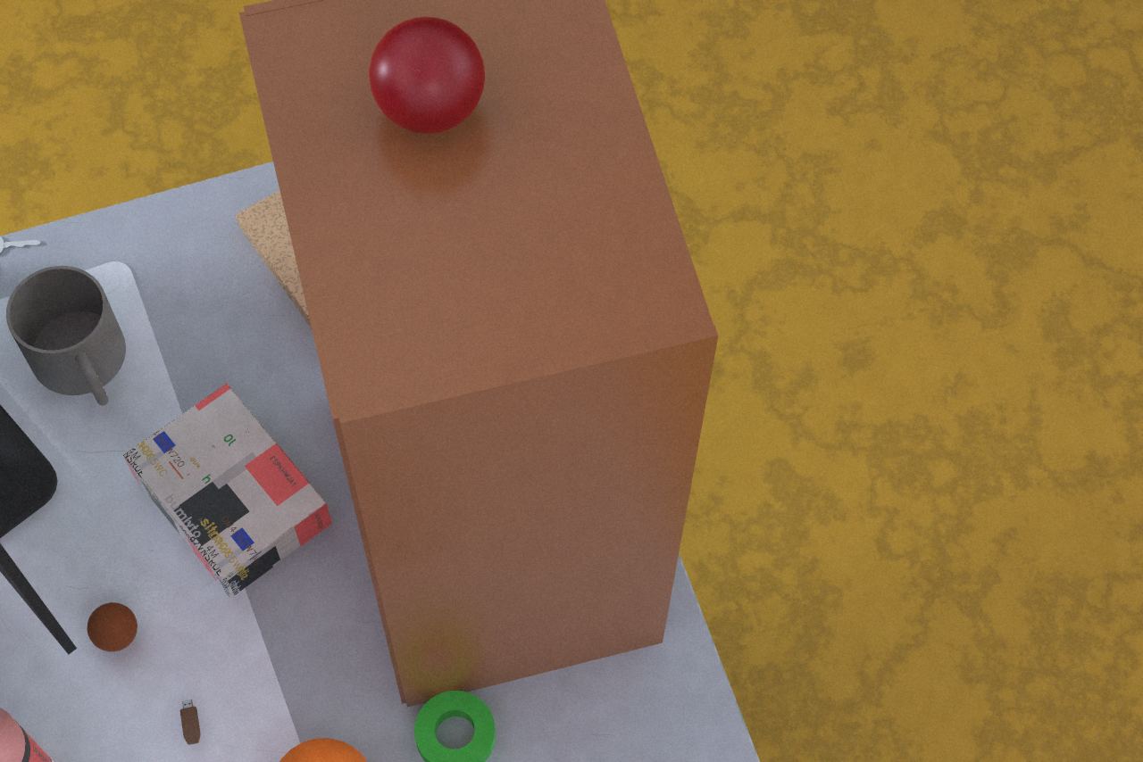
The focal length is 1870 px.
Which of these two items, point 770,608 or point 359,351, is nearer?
point 359,351

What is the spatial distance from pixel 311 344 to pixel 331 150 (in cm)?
57.9

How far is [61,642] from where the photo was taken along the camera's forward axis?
1430 mm

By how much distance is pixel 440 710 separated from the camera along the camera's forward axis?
4.910 ft

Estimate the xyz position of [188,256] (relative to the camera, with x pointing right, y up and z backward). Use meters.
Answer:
(-0.347, 0.113, -1.698)

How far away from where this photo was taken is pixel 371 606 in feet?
5.099

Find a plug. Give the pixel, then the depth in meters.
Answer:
(190, 723), 1.499 meters

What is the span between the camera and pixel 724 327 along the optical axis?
7.825ft

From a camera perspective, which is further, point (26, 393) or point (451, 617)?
point (26, 393)

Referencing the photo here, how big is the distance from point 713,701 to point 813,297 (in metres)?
0.977

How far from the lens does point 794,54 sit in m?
2.571

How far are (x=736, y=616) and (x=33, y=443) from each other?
92.1 cm

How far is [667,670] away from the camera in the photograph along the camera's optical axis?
1.533 meters

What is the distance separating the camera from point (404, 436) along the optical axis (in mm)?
1057

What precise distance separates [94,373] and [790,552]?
0.977m

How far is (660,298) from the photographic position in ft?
3.467

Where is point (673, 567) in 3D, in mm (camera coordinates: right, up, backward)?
(76, -138, -1382)
